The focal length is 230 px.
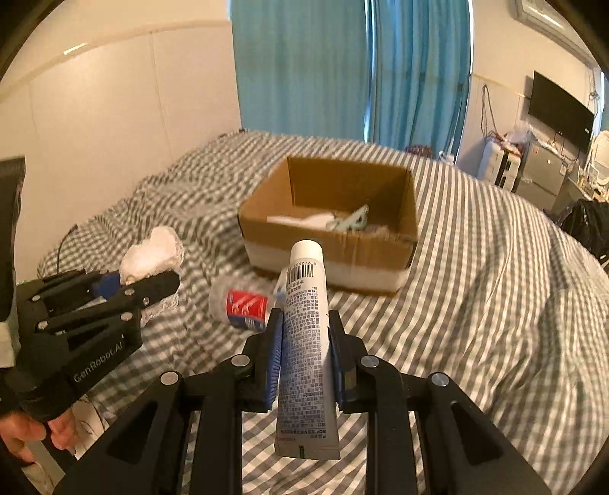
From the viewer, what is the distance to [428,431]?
1.91 inches

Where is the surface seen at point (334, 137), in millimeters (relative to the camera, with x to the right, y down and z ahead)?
(219, -861, 1549)

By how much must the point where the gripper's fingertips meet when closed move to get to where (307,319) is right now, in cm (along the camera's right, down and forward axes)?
(0.0, -0.8, -2.8)

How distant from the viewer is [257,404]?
62mm

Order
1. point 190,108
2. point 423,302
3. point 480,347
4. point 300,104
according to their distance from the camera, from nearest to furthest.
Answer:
point 480,347 < point 423,302 < point 190,108 < point 300,104

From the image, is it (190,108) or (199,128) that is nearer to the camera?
(190,108)

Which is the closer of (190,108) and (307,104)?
(190,108)

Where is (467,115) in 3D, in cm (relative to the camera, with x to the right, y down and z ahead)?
(137.3, -118.1, 135.7)

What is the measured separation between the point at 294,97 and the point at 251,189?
910 millimetres

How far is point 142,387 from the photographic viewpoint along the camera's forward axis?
0.194 m

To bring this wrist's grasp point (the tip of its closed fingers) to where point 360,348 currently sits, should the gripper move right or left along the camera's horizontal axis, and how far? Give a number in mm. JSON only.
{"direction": "right", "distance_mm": 21}

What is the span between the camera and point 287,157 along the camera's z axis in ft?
1.259

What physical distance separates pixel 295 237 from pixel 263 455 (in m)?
0.235

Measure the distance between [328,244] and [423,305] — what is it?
0.509 ft

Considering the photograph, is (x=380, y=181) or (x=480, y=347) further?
(x=380, y=181)

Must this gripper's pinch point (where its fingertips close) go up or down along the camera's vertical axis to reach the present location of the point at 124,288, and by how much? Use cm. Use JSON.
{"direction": "up", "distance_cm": 1.9}

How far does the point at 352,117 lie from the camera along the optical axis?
1670 millimetres

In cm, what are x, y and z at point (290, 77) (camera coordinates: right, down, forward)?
(-7.2, -91.7, 95.6)

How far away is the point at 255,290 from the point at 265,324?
0.129 feet

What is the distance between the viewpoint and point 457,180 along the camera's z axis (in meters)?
0.465

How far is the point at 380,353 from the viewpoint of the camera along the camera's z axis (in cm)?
24.6

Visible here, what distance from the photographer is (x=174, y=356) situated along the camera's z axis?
0.244 meters

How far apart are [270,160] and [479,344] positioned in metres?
0.609

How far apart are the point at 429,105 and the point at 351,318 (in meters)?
2.203

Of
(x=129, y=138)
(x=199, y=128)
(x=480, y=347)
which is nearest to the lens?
(x=480, y=347)

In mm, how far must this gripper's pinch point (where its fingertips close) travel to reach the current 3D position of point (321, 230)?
133

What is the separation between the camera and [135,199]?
47.1cm
